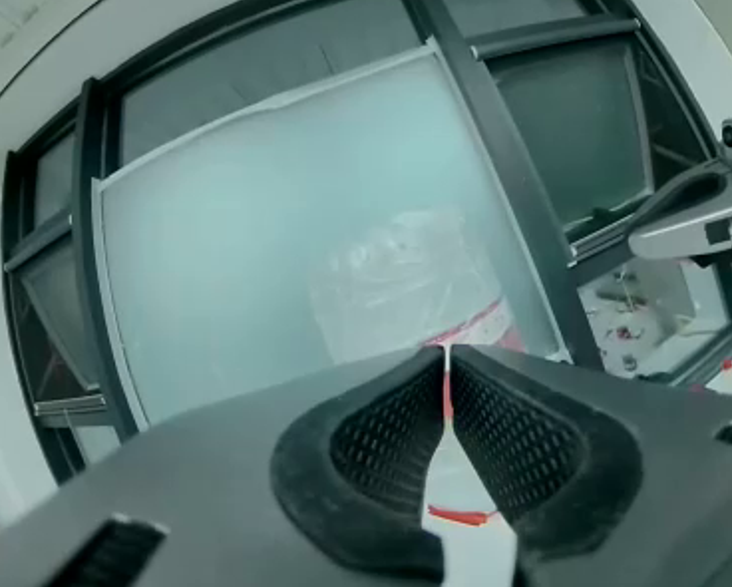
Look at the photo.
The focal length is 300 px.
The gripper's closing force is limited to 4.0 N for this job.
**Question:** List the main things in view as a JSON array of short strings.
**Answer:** ["gripper with textured fingers", "clear plastic bag", "dark-framed windows", "pale panel or blind", "pale wall", "grey and black device", "small red item"]

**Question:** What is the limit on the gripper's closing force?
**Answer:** 4.0 N

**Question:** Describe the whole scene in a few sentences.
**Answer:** A dark gripper with two textured, padded fingers is in the foreground, with a clear plastic bag at its tips. Behind it are dark-framed windows set in a pale wall, the middle one covered by a pale, greenish panel or blind. Part of another grey and black device shows at the right, near a pale surface with small items on it.

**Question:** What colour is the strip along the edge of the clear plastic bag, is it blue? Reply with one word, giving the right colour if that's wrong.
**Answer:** Red

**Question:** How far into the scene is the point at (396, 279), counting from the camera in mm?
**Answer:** 343

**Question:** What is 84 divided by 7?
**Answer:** It's 12

